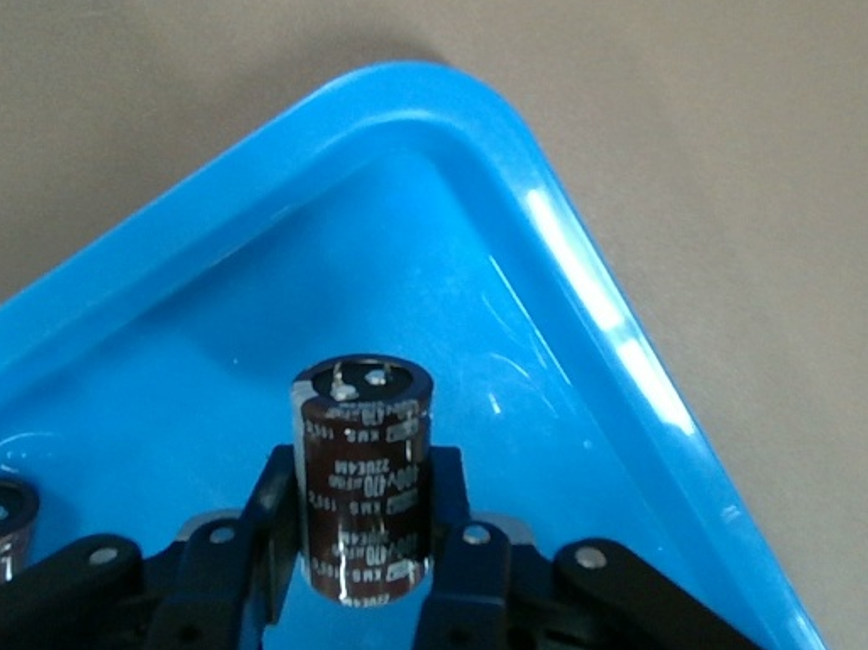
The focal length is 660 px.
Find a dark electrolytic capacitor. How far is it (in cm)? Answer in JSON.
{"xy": [361, 408], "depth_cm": 12.6}
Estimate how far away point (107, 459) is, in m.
0.207
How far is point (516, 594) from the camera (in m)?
0.107
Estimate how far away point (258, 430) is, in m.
0.208
